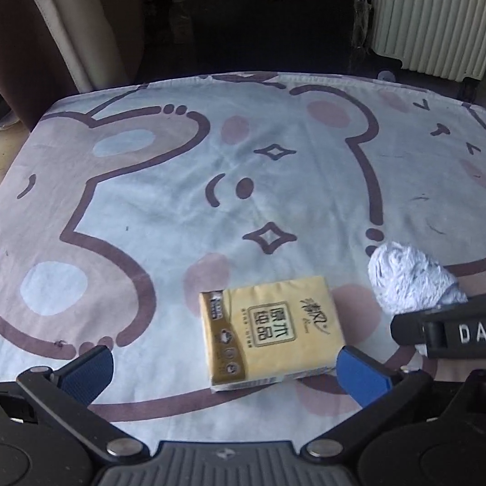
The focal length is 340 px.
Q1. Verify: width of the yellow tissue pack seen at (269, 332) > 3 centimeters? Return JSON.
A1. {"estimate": true}

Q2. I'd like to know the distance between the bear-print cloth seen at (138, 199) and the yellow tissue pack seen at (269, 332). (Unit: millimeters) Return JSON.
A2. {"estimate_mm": 164}

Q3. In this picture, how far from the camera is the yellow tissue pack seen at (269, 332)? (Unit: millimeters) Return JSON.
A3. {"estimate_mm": 176}

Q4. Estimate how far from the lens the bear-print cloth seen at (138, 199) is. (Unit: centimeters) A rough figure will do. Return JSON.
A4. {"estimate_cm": 27}

